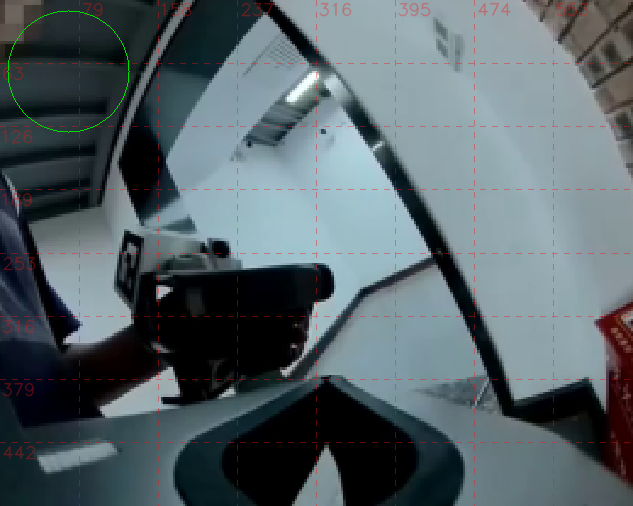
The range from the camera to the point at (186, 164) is 2.43 metres.
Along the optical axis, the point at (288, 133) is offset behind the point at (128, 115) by 2.88 metres.
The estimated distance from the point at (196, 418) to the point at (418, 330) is 2.37 metres.
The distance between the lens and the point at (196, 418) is 0.06 metres.
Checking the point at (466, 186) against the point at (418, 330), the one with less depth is the point at (466, 186).
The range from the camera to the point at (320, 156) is 4.15 metres.
